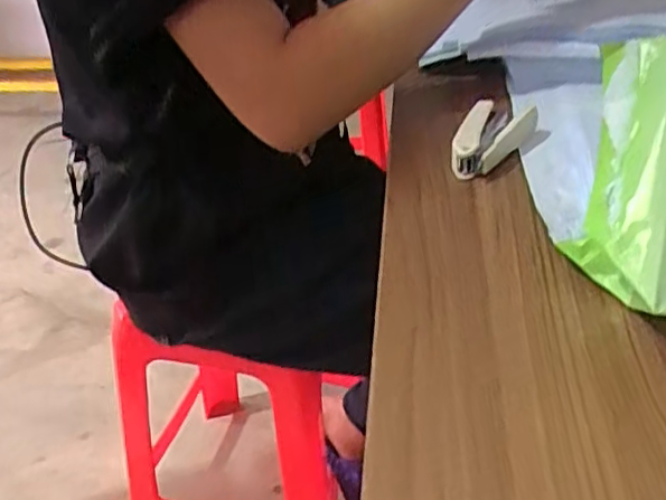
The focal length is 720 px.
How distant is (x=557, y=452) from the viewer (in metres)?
0.28

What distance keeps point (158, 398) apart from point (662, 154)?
4.431 ft

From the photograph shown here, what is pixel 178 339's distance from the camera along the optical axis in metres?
0.76

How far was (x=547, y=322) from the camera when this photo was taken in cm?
35.3

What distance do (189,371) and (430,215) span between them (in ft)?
3.68

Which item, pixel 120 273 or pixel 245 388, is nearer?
pixel 120 273

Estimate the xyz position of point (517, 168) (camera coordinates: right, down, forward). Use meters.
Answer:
(0.127, -0.056, 0.493)

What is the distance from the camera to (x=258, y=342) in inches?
29.93

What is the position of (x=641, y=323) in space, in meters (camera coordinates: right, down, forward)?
(0.151, 0.036, 0.349)

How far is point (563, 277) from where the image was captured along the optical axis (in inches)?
14.86

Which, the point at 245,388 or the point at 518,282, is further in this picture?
the point at 245,388

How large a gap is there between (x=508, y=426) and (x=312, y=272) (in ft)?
1.32

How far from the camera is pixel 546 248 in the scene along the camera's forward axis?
40.0 centimetres

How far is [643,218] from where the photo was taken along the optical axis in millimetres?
316

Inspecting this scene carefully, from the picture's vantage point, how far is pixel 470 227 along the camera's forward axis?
0.43 meters

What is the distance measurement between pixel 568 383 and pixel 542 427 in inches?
1.24

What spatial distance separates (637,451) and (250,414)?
3.577 feet

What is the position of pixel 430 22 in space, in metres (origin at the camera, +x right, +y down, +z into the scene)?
(0.091, -0.212, 0.670)

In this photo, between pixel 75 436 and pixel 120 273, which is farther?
pixel 75 436

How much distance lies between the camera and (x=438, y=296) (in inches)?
14.49

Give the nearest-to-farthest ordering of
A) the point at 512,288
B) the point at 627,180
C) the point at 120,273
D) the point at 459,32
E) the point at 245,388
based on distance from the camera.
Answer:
the point at 627,180, the point at 512,288, the point at 459,32, the point at 120,273, the point at 245,388

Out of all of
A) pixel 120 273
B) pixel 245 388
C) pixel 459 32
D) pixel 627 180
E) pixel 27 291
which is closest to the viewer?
pixel 627 180

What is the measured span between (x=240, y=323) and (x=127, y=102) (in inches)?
9.64
